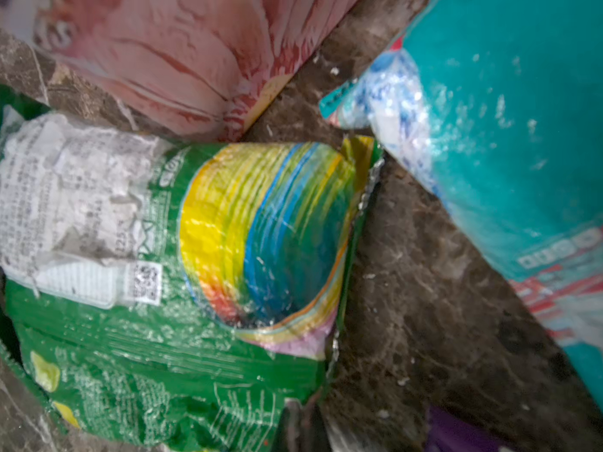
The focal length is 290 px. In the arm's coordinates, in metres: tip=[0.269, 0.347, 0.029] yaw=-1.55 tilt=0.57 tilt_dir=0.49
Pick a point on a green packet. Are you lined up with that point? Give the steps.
Green packet: at (170, 255)
Spot straight below the gripper: (315, 397)
Gap right in the picture ≈ -0.028 m
Gap up in the picture ≈ 0.050 m
Picture right, in the arm's axes = (cos(yaw), sin(yaw)) = (cos(-1.55), sin(-1.55)) = (0.021, -1.000)
Picture up, in the arm's axes = (-sin(yaw), cos(yaw)) = (1.000, 0.021)
Move = gap right × picture right + gap up × picture up = -0.028 × (0.021, -1.000) + 0.050 × (1.000, 0.021) = (0.049, 0.029) m
Target = tip + move = (0.269, 0.347) + (0.049, 0.029) = (0.318, 0.376) m
Length of the move = √(0.049² + 0.029²) = 0.057 m
Lined up (within 0.02 m)? 0.057 ≥ 0.02, so no
